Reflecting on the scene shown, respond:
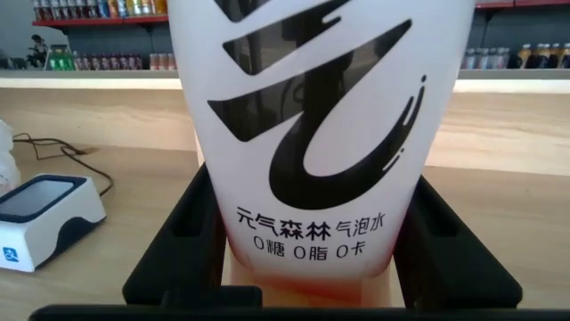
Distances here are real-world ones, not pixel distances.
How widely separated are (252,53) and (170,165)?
585 millimetres

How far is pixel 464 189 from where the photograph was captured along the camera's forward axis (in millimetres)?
468

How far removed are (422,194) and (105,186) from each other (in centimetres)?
55.8

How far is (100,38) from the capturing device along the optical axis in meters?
2.28

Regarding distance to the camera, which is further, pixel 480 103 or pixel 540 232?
pixel 480 103

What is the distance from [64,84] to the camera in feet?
1.82

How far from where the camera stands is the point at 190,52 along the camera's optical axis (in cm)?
6.0

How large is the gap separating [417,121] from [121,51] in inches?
106.87

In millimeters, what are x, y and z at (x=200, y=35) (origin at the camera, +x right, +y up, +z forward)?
(-16, 24, 56)

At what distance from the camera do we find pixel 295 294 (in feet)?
0.29

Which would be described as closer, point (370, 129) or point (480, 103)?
point (370, 129)

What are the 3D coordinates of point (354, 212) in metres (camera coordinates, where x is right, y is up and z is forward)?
(0.017, -0.013, 0.072)

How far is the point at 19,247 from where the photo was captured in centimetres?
31.7

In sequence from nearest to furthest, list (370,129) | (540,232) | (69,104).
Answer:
(370,129), (540,232), (69,104)

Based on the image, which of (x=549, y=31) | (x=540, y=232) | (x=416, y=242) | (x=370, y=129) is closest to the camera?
(x=370, y=129)

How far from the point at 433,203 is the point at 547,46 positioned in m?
1.98

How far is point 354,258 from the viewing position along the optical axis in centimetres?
8.1

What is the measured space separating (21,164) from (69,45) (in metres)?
2.24

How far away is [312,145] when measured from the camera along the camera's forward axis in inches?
2.43

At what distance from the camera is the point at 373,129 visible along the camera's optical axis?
0.06 metres

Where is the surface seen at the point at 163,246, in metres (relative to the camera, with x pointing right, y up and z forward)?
(-0.031, -0.022, 0.076)

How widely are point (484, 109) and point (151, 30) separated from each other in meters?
2.32

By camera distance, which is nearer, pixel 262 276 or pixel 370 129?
pixel 370 129
